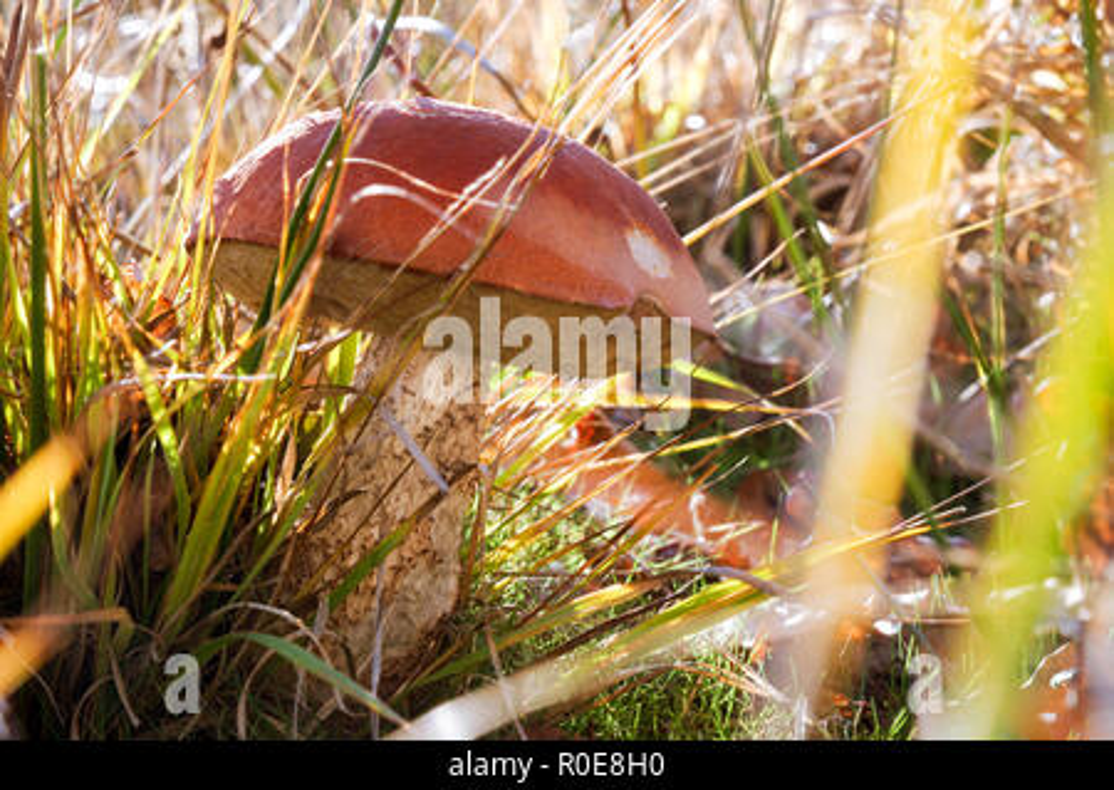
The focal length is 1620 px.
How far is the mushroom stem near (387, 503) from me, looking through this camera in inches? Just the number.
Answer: 15.1
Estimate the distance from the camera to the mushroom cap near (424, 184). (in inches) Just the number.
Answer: 12.6
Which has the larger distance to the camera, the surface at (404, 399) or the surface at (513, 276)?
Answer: surface at (404, 399)
